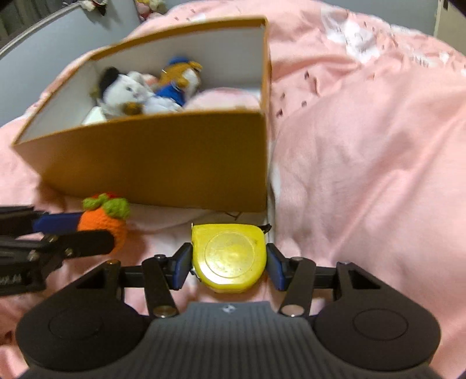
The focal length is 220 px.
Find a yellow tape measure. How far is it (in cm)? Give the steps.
Position in the image: (229, 256)
Endpoints: (229, 223), (229, 293)
Size in pixels = 293 - 223 = 70 px
Physical size: about 4.2 cm
Depth = focal length * physical size / size in pixels = 220 * 4.2 / 70 = 13.2 cm
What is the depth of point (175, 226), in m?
0.213
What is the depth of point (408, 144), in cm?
10.1
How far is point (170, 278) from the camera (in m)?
0.090
